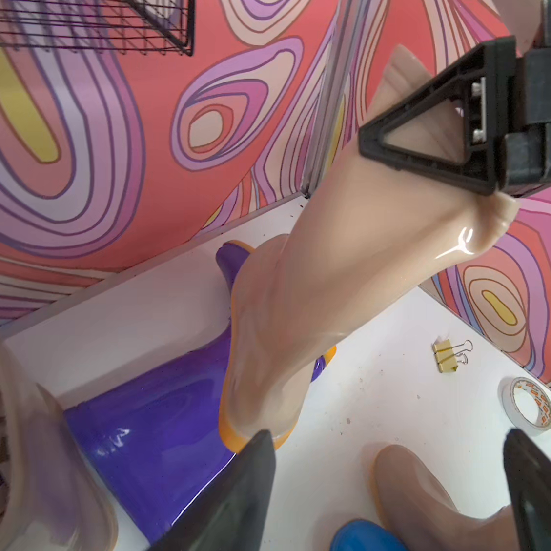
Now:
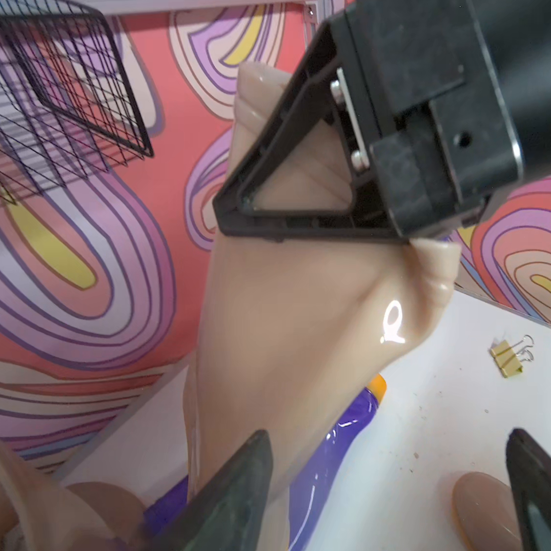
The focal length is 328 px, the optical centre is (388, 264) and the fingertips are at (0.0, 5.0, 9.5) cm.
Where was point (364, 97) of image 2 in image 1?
[494, 99]
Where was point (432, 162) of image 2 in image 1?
[536, 153]
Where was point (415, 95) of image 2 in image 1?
[540, 118]
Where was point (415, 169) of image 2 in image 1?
[526, 154]
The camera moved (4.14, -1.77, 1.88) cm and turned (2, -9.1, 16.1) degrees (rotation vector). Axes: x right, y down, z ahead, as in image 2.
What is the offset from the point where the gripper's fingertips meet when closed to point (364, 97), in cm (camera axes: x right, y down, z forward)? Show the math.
Match in image 1: (494, 99)
Lens distortion: small
Without the rotation = (494, 99) rotated by (-2, 9.1, -16.1) degrees = (500, 74)
Shift in x = 500 - 364 = 136 px
Pixels from centre = 500 - 388 = 112 px
Depth = (focal length · move right - pixels from centre · move ahead) / shift = (328 · 4.14 - 112 · 1.88) / 136 = (1357.92 - 210.56) / 136 = 1147.36 / 136 = 8.4 cm
Right of the camera ≈ -0.6 cm
Down from the camera ≈ -4.0 cm
Offset = (right, down, depth) - fingertips = (-0.6, -4.0, 8.4) - (0.0, 5.0, 9.5) = (-0.6, -9.0, -1.1) cm
Between the fingers? no
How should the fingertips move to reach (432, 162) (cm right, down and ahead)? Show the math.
Match in image 1: (536, 153)
Lens distortion: small
Without the rotation = (536, 153) rotated by (-2, 9.1, -16.1) degrees = (562, 111)
Shift in x = 562 - 432 = 130 px
Pixels from centre = 562 - 388 = 174 px
Depth = (focal length · move right - pixels from centre · move ahead) / shift = (328 · 4.14 - 174 · 1.88) / 130 = (1357.92 - 327.12) / 130 = 1030.8 / 130 = 7.9 cm
Right of the camera ≈ 1.1 cm
Down from the camera ≈ -2.3 cm
Offset = (right, down, depth) - fingertips = (1.1, -2.3, 7.9) - (0.0, 5.0, 9.5) = (1.1, -7.3, -1.6) cm
Between the fingers? no
